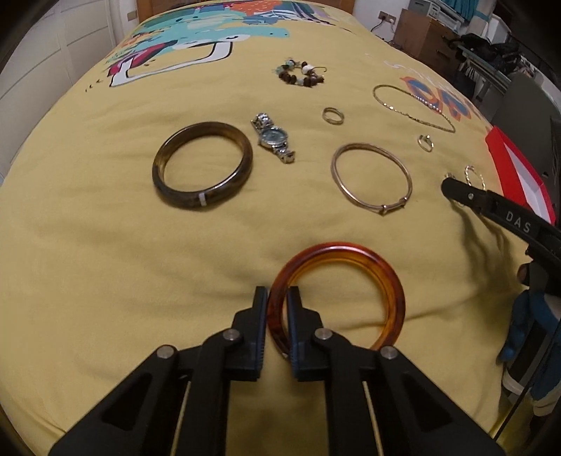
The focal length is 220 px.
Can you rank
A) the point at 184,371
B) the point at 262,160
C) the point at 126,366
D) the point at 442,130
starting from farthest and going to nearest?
the point at 442,130
the point at 262,160
the point at 126,366
the point at 184,371

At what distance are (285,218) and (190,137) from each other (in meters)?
0.106

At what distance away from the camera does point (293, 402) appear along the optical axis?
0.088 meters

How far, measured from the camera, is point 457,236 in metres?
0.126

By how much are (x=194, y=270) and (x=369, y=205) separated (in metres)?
0.114

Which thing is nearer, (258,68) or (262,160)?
(262,160)

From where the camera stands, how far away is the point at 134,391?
0.045m

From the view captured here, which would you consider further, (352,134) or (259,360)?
(352,134)

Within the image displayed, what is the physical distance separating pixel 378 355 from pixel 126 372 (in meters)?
0.132

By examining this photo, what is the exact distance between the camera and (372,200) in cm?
13.5

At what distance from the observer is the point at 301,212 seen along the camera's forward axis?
129mm

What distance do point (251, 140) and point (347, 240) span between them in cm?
10.1

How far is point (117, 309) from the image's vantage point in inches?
3.84

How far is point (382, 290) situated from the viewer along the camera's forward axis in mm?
110

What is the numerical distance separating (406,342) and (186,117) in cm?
23.9

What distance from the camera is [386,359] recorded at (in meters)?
0.062

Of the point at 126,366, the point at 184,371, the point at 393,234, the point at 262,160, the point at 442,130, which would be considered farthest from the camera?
the point at 442,130

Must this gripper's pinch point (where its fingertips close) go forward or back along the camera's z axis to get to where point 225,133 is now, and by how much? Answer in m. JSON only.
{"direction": "forward", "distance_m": 0.021}

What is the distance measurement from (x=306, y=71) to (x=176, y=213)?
0.767ft

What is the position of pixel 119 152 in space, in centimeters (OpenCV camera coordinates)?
(-14.3, -7.5, 14.5)

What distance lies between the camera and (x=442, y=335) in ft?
0.316

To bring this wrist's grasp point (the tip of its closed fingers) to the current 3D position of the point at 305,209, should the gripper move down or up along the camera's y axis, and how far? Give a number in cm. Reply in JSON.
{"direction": "up", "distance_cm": 5.1}

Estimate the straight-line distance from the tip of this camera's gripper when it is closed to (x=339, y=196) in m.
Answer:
0.073

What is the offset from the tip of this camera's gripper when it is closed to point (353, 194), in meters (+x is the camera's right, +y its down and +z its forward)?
(0.051, -0.063, 0.005)

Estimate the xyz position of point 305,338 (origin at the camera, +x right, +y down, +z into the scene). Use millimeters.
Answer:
(11, 40, 78)

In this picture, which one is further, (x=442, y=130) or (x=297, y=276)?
(x=442, y=130)

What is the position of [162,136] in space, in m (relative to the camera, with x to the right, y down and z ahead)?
(-0.100, -0.086, 0.152)
